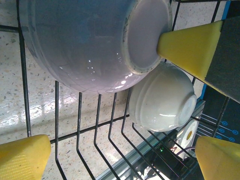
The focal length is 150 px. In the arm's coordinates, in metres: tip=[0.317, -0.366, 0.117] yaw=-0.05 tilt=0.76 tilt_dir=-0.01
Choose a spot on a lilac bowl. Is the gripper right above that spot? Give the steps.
Lilac bowl: pixel (82, 45)
Spot straight below the gripper: (60, 93)
Error right in the image ≈ -0.006 m, after correcting for the viewing angle (in raw pixels, the point is right of the landing spot)
Error up in the image ≈ 0.059 m
Image right, in the arm's axes = (cos(yaw), sin(yaw)) = (cos(-0.05), sin(-0.05)) = (0.999, -0.050)
Image up, in the arm's axes = (-sin(yaw), cos(yaw)) = (0.050, 0.999)
Move = error right × image right + error up × image up = -0.006 × (0.999, -0.050) + 0.059 × (0.050, 0.999) = (-0.003, 0.059) m
Goal = tip + move = (0.317, -0.366) + (-0.003, 0.059) = (0.314, -0.307) m
Distance to move = √((-0.003)² + 0.059²) = 0.059 m
Lined up (within 0.02 m)? 0.059 ≥ 0.02, so no
